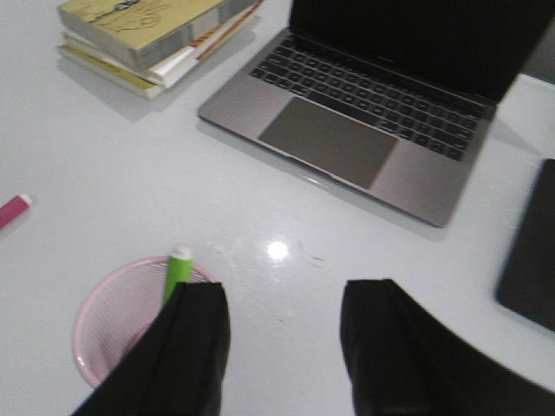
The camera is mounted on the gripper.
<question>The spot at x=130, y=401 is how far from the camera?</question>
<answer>About 70 mm from the camera.</answer>
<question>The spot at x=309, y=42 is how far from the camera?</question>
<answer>About 583 mm from the camera.</answer>
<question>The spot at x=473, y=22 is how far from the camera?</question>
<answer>About 484 mm from the camera.</answer>
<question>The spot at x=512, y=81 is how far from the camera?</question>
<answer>About 502 mm from the camera.</answer>
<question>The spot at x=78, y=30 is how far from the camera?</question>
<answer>About 515 mm from the camera.</answer>
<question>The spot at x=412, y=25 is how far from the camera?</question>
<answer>About 519 mm from the camera.</answer>
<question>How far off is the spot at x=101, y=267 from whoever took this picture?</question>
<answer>387 mm.</answer>
